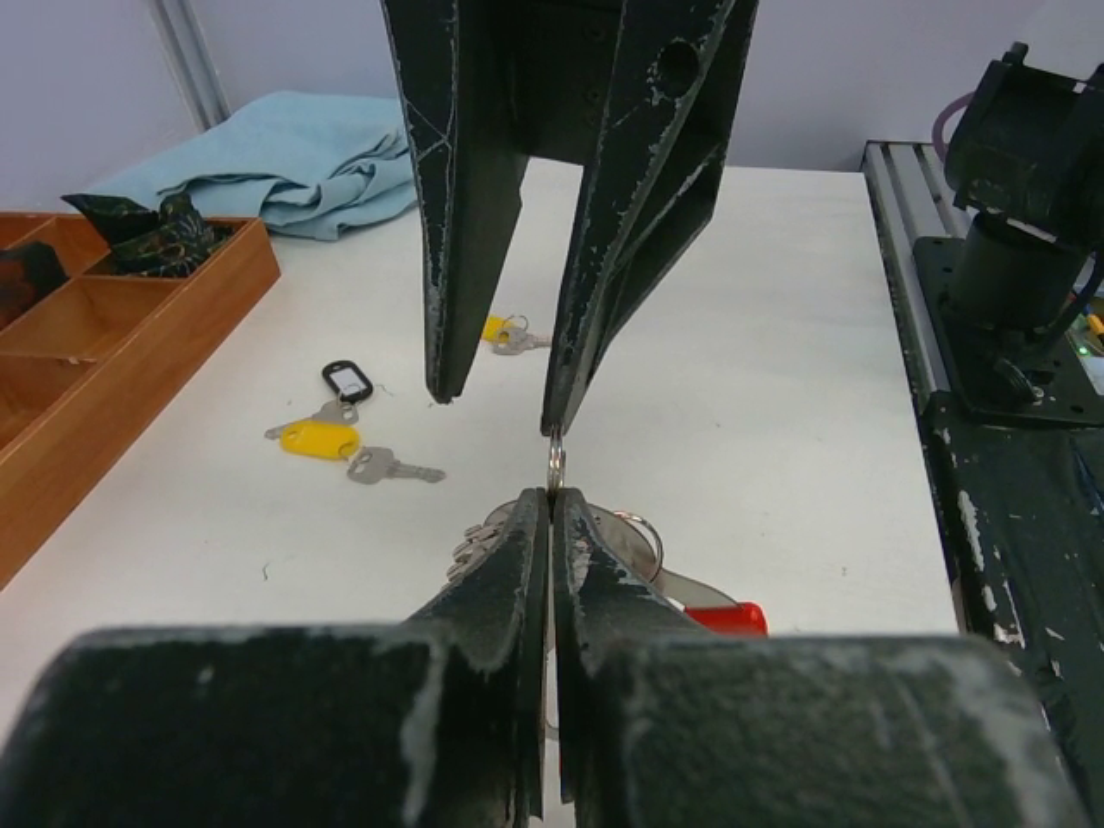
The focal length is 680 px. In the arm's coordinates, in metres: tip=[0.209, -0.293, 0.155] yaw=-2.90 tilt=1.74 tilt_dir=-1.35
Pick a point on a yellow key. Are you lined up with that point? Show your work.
Yellow key: at (319, 442)
Spot straight below the gripper: (592, 767)
Error right in the picture ~ -0.143 m
Error up in the picture ~ 0.174 m
Picture right, in the arm's axes = (cos(yaw), sin(yaw)) = (cos(-2.90), sin(-2.90)) = (-0.971, -0.239)
Picture up, in the arm's axes = (-sin(yaw), cos(yaw)) = (0.239, -0.971)
Move = error right * picture right + error up * picture up = -0.143 * (-0.971, -0.239) + 0.174 * (0.239, -0.971) = (0.180, -0.135) m
Target = tip + move = (0.209, -0.293) + (0.180, -0.135) = (0.389, -0.428) m
Distance to move = sqrt(0.180**2 + (-0.135)**2) = 0.225 m
Lined up (within 0.02 m)? 0.225 >= 0.02, so no
